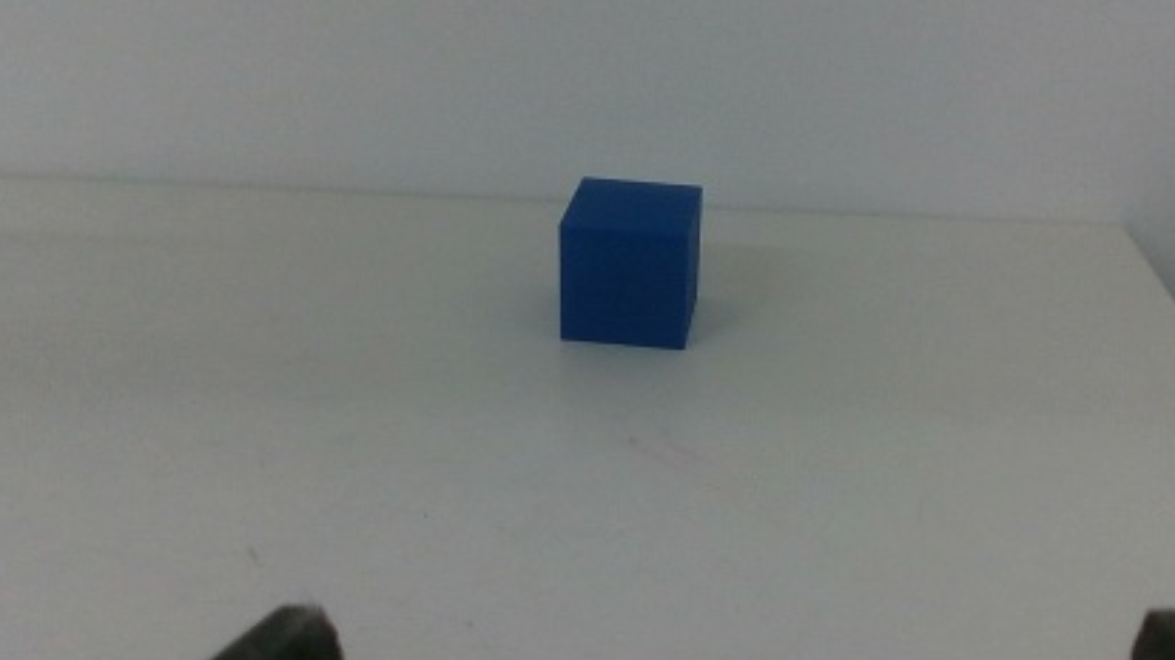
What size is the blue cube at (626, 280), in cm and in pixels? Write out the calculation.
True size ≈ 6.4 cm
Edge pixels: (622, 343), (633, 184)
Size in pixels = sqrt((633 - 622)^2 + (343 - 184)^2) = 159 px
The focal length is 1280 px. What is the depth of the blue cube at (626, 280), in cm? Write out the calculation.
Depth = focal length * true size / size in pixels = 1280 * 6.4 / 159 = 51.5 cm
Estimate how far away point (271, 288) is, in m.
0.54
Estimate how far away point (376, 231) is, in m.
0.59
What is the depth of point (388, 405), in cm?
46.7
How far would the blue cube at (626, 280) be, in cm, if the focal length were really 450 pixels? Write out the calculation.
Depth = focal length * true size / size in pixels = 450 * 6.4 / 159 = 18.1 cm
